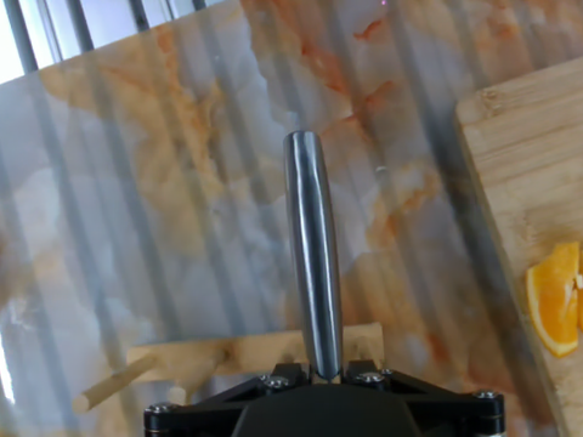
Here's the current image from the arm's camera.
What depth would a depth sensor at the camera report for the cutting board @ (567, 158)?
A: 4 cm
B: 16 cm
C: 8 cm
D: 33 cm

D

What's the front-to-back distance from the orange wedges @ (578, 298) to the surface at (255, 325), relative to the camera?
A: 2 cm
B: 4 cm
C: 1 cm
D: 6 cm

D

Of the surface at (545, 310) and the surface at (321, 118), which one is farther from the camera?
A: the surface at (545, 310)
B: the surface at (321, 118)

B

